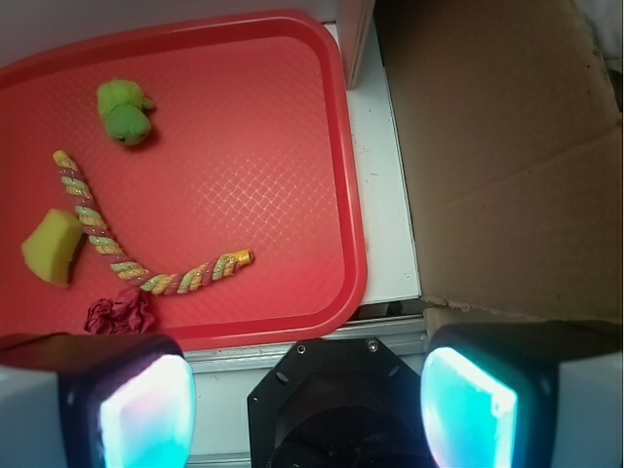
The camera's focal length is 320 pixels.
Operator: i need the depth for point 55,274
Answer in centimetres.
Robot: The camera is 28.1 cm from point 55,274.
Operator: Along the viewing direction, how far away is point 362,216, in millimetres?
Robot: That's 289 mm.
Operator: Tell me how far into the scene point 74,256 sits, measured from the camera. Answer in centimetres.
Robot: Around 29.7 cm.
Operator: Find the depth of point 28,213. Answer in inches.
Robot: I'd estimate 11.8 in.
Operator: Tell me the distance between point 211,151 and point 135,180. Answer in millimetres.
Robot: My estimate is 78 mm.
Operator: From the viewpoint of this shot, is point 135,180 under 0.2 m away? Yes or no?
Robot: no
